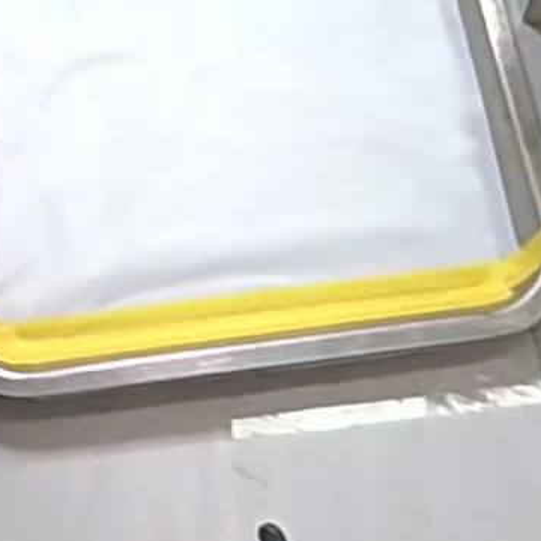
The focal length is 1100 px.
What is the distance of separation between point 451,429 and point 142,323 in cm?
13.2

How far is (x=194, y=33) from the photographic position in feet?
1.668

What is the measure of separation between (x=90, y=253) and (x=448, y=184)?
0.516 feet

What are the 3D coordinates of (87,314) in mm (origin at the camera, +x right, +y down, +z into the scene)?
(-77, 19, 464)

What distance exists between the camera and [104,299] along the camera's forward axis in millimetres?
466

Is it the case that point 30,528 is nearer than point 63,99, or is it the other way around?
point 30,528

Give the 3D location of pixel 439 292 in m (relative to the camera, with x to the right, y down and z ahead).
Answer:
(0.070, 0.008, 0.463)

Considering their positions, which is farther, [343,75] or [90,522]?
[343,75]

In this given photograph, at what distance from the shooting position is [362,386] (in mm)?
454

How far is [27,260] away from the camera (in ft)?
1.536

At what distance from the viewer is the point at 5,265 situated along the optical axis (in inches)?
18.35

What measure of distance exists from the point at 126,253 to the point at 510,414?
0.170 metres

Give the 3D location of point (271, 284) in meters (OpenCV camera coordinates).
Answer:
(0.000, 0.006, 0.468)

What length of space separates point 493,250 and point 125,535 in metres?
0.190

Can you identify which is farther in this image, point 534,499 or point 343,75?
point 343,75

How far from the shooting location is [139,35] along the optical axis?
507 millimetres

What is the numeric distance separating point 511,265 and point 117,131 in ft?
0.594

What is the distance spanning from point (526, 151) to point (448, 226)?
0.150 ft

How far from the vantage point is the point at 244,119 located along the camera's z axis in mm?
492

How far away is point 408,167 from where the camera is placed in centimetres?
48.0

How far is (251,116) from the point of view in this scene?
0.492 m
